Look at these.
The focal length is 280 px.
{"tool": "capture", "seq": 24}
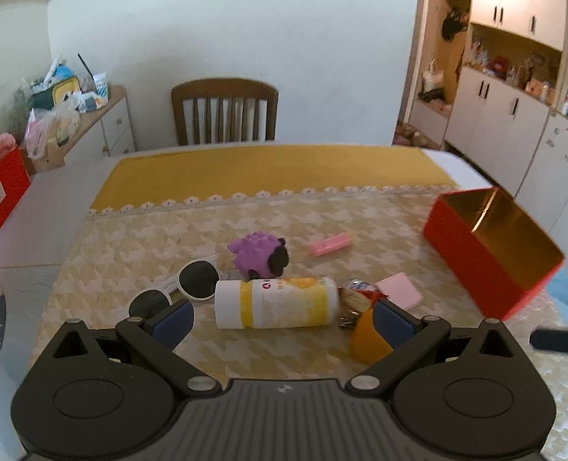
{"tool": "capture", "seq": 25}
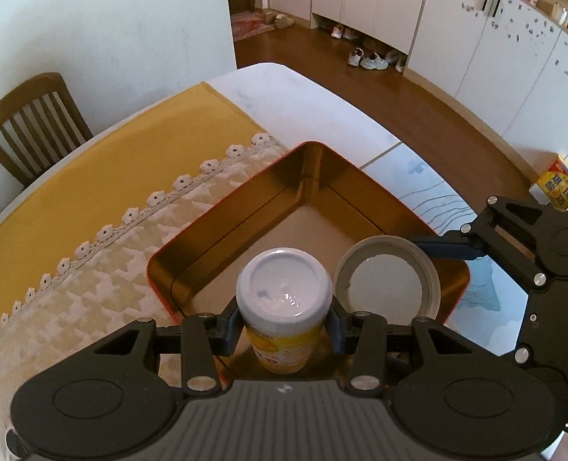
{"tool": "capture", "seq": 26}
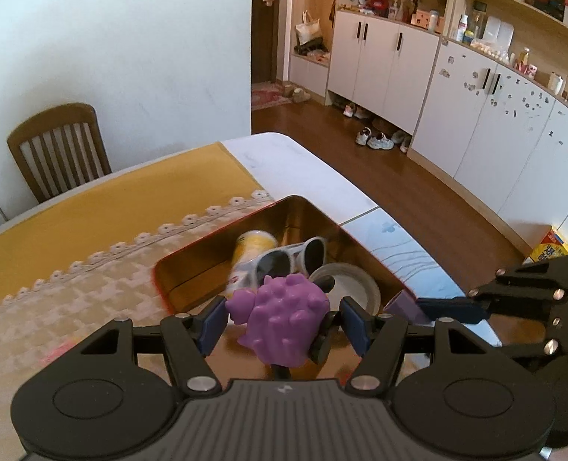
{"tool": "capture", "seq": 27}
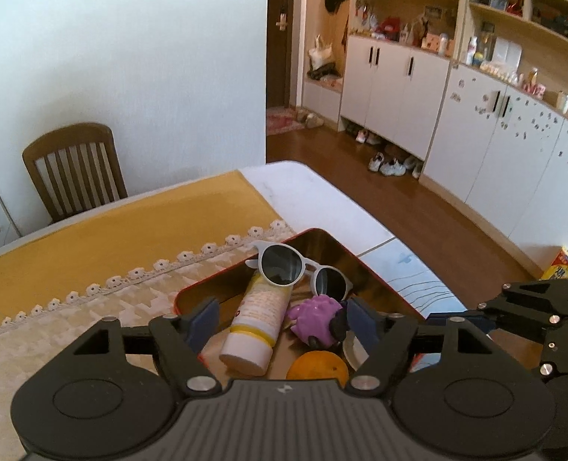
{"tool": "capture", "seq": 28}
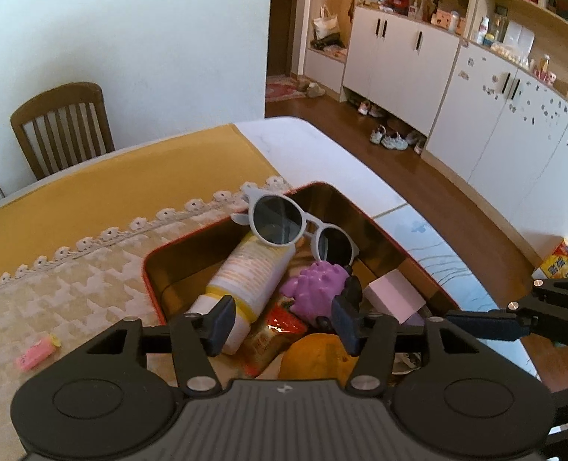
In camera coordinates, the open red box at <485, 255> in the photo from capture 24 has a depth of 257 millimeters.
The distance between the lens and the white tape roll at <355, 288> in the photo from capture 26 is 268 millimeters.
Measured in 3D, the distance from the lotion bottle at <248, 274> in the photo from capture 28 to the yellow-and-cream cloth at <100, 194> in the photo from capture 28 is 258 millimeters.
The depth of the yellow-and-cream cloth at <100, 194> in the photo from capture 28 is 309 millimeters.
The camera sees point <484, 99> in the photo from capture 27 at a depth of 1206 millimeters.
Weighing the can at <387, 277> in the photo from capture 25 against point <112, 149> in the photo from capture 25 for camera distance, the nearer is the can at <387, 277> in the photo from capture 25.
